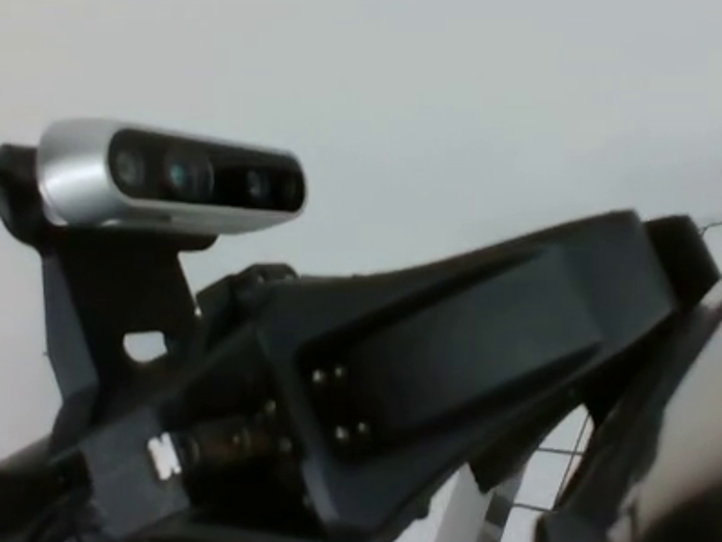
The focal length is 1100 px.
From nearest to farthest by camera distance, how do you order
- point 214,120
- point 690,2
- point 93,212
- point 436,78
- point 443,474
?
point 443,474
point 93,212
point 690,2
point 436,78
point 214,120

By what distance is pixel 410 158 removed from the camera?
69.9 cm

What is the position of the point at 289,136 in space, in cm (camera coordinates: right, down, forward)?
(-4.8, -8.9, 73.1)

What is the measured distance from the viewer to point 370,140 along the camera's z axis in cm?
69.6

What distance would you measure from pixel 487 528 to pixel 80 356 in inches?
20.75

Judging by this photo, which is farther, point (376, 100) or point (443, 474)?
point (376, 100)

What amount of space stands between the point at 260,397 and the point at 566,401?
5.6 centimetres

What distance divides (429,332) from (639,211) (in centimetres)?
48.2

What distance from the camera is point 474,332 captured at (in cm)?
19.0

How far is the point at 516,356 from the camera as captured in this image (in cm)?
18.9

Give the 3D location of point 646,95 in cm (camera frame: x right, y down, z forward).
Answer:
(14.3, -8.8, 55.6)

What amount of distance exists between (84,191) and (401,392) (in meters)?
0.092

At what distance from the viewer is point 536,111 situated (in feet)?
1.980

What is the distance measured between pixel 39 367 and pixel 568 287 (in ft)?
3.000

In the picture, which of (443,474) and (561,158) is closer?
(443,474)

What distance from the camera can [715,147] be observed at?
567 millimetres

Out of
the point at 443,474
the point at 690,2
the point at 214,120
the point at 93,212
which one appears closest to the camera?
the point at 443,474

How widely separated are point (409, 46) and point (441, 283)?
418mm

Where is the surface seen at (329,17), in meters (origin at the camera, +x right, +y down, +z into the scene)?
(-0.017, -0.136, 0.594)

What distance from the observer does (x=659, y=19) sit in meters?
0.507

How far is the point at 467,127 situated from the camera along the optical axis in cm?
64.3

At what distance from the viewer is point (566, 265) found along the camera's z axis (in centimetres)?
19.4

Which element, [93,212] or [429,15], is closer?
[93,212]
